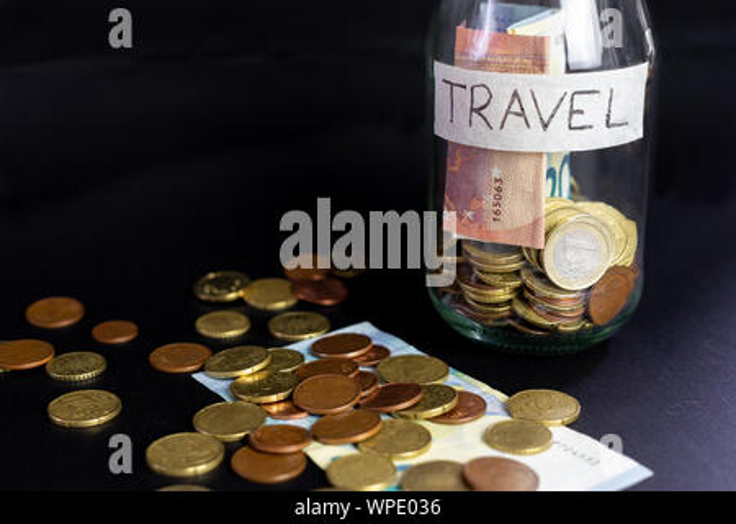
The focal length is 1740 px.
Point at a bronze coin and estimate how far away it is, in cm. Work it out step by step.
Position in the image: (267, 465)
Endpoints: (231, 464), (305, 467)
Size in the image = sqrt((305 - 231)**2 + (467 - 464)**2) = 74 px
True size ~ 2.2 cm
Distance from the camera = focal length * true size / size in the image = 1740 * 2.2 / 74 = 51.7 cm
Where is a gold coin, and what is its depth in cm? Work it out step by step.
Position in the image: (185, 454)
Endpoints: (146, 457), (223, 451)
Size in the image = sqrt((223 - 146)**2 + (457 - 451)**2) = 77 px
True size ~ 2.3 cm
Distance from the camera = focal length * true size / size in the image = 1740 * 2.3 / 77 = 52.0 cm
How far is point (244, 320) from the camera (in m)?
0.615
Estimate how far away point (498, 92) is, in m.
0.551
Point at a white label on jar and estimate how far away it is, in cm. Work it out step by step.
Position in the image: (540, 108)
Endpoints: (435, 108), (643, 108)
Size in the image = 643 - 435 = 208 px
True size ~ 6.6 cm
Distance from the camera = focal length * true size / size in the image = 1740 * 6.6 / 208 = 55.2 cm
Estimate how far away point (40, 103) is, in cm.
72.4
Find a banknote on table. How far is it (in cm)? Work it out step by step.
Position in the image: (466, 441)
Endpoints: (195, 375), (646, 477)
Size in the image = sqrt((646 - 195)**2 + (477 - 375)**2) = 462 px
True size ~ 13.7 cm
Distance from the camera = focal length * true size / size in the image = 1740 * 13.7 / 462 = 51.6 cm
